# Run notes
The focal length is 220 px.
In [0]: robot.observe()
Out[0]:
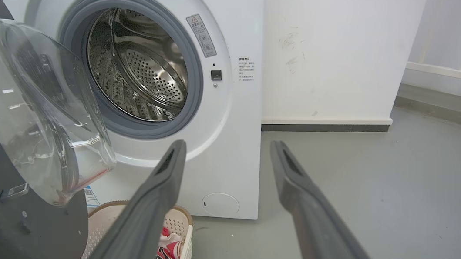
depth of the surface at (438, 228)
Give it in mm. 639mm
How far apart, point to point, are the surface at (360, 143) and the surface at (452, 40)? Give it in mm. 901mm
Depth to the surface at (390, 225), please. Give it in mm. 659mm
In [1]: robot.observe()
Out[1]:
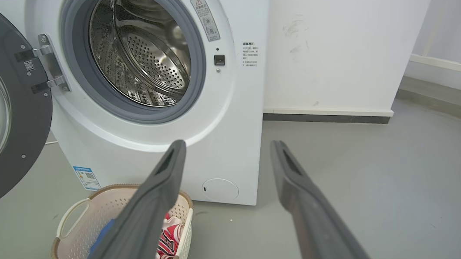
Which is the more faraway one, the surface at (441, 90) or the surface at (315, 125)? The surface at (441, 90)
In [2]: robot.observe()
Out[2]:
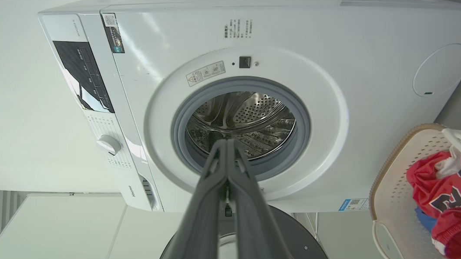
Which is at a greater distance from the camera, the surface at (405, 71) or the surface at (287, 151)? The surface at (287, 151)
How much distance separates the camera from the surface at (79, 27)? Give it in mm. 358mm
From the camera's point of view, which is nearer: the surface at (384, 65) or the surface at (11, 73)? The surface at (384, 65)
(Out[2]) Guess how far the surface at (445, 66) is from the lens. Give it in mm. 417mm
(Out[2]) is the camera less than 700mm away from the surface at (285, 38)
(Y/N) Y
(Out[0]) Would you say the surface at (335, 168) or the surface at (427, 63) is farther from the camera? The surface at (427, 63)
